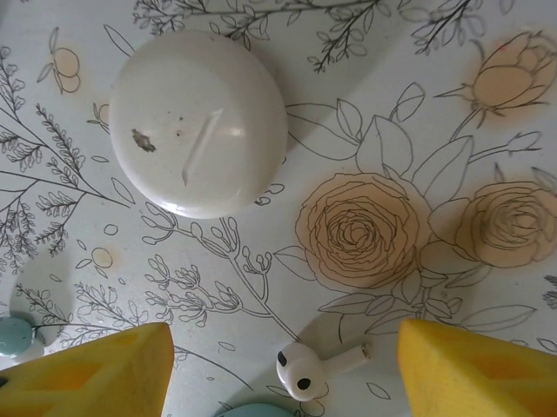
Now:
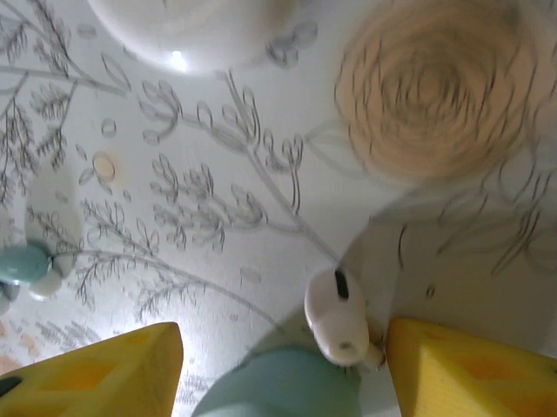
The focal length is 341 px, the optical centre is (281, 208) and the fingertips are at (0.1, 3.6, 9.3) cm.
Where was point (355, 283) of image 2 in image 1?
[311, 349]
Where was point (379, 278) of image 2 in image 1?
[326, 349]
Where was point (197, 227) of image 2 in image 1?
[184, 309]
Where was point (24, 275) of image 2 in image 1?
[12, 348]
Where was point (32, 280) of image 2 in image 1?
[19, 351]
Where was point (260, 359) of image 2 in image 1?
[233, 410]
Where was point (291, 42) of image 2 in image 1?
[266, 194]
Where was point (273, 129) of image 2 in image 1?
[250, 246]
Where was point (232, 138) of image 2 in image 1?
[218, 249]
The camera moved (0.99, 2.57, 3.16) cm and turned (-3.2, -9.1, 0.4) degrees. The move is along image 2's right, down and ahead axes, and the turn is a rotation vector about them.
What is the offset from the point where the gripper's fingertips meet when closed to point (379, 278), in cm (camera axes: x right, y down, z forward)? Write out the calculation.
Match in image 1: (326, 349)
Lens distortion: small
Corrected for the turn = (326, 349) rotated by (3.2, 9.1, -0.4) degrees = (382, 331)
Shift in y = 331 − 278 = 53 px
Pixels from centre = 331 − 208 = 123 px
Depth = (focal length × move down − pixels from centre × move ahead) ÷ shift = (341 × 2.57 − 123 × 3.16) ÷ 53 = (876.37 − 388.68) ÷ 53 = 487.69 ÷ 53 = 9.2 cm
Right of the camera = (x − centre x) × depth ÷ focal length = (379 − 281) × 9.2 ÷ 341 = 2.6 cm
Down from the camera = (y − centre y) × depth ÷ focal length = (278 − 208) × 9.2 ÷ 341 = 1.9 cm
Offset = (right, down, depth) − fingertips = (2.6, 1.9, 9.2) − (0.1, 3.6, 9.3) = (2.5, -1.7, -0.1) cm
Between the fingers? maybe
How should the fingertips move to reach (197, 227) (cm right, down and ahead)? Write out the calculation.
Match in image 1: (184, 309)
Lens distortion: small
Corrected for the turn = (184, 309) rotated by (3.2, 9.1, -0.4) degrees = (242, 286)
Shift in y = 286 − 227 = 59 px
Pixels from centre = 286 − 208 = 78 px
Depth = (focal length × move down − pixels from centre × move ahead) ÷ shift = (341 × 2.57 − 78 × 3.16) ÷ 59 = (876.37 − 246.48) ÷ 59 = 629.89 ÷ 59 = 10.7 cm
Right of the camera = (x − centre x) × depth ÷ focal length = (197 − 281) × 10.7 ÷ 341 = -2.6 cm
Down from the camera = (y − centre y) × depth ÷ focal length = (227 − 208) × 10.7 ÷ 341 = 0.6 cm
Offset = (right, down, depth) − fingertips = (-2.6, 0.6, 10.7) − (0.1, 3.6, 9.3) = (-2.7, -3.0, 1.4) cm
Between the fingers? no
